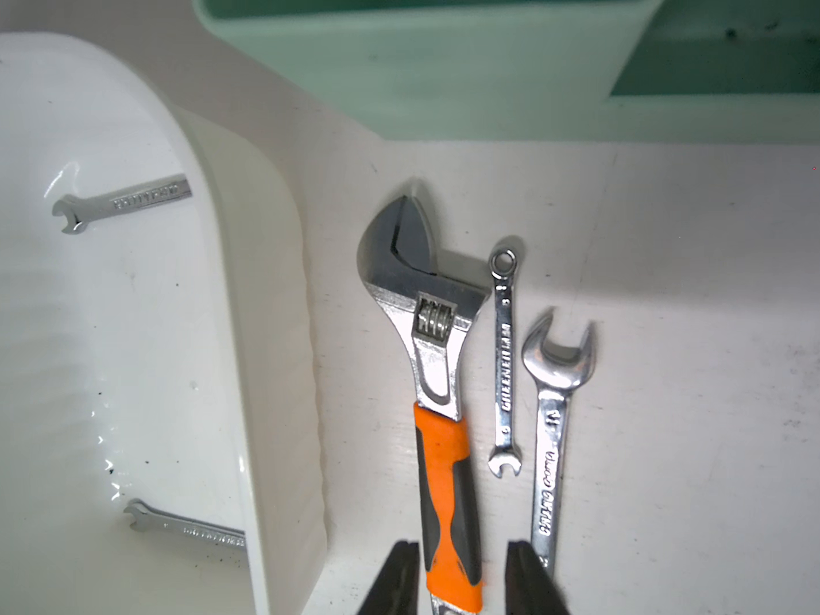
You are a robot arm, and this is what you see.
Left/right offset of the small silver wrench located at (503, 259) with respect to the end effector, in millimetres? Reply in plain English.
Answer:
The left/right displacement of the small silver wrench located at (503, 259) relative to the tool tip is 20 millimetres to the right.
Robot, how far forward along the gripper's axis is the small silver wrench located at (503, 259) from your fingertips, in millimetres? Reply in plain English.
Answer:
Along the gripper's pointing direction, the small silver wrench located at (503, 259) lies ahead of the fingertips by 92 millimetres.
